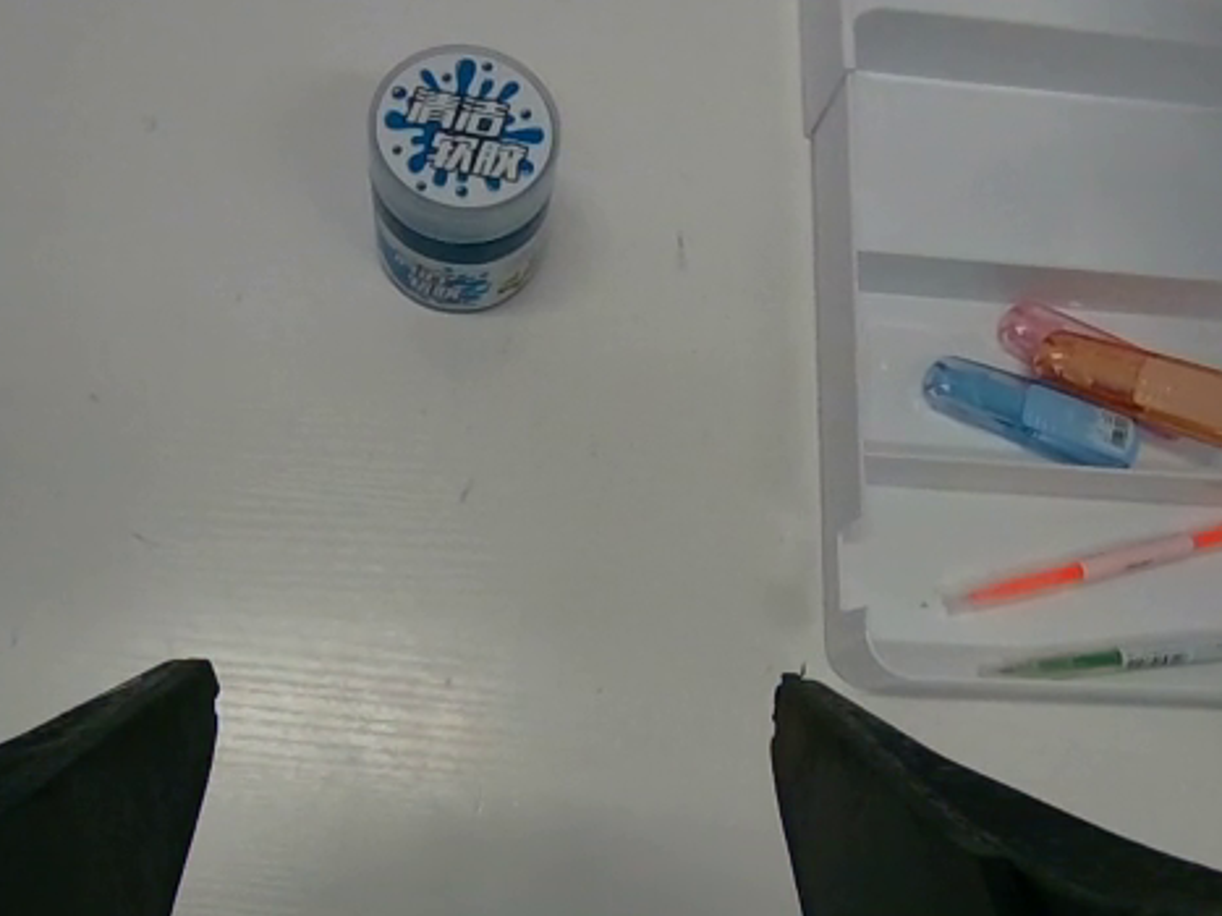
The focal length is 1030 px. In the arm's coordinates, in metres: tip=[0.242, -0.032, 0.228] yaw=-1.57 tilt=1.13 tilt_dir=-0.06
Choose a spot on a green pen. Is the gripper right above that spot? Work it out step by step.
Green pen: pixel (1189, 647)
Where the gripper would land: (443, 777)
Error right in the image: about 0.282 m
Error up in the image: about 0.050 m
Image right, in the arm's axes = (cos(yaw), sin(yaw)) = (cos(-1.57), sin(-1.57)) = (0.001, -1.000)
Image up, in the arm's axes = (-sin(yaw), cos(yaw)) = (1.000, 0.001)
Move = error right * image right + error up * image up = 0.282 * (0.001, -1.000) + 0.050 * (1.000, 0.001) = (0.050, -0.282) m
Goal = tip + move = (0.242, -0.032) + (0.050, -0.282) = (0.292, -0.314) m
Length of the move = sqrt(0.050^2 + (-0.282)^2) = 0.286 m
Lined up (within 0.02 m)? 0.286 >= 0.02, so no
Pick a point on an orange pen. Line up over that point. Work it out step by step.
Orange pen: pixel (1131, 556)
Where the gripper would land: (443, 777)
Error right in the image: about 0.261 m
Error up in the image: about 0.085 m
Image right, in the arm's axes = (cos(yaw), sin(yaw)) = (cos(-1.57), sin(-1.57)) = (0.001, -1.000)
Image up, in the arm's axes = (-sin(yaw), cos(yaw)) = (1.000, 0.001)
Move = error right * image right + error up * image up = 0.261 * (0.001, -1.000) + 0.085 * (1.000, 0.001) = (0.085, -0.261) m
Goal = tip + move = (0.242, -0.032) + (0.085, -0.261) = (0.327, -0.293) m
Length of the move = sqrt(0.085^2 + (-0.261)^2) = 0.274 m
Lined up already (within 0.02 m)? 0.274 >= 0.02, so no
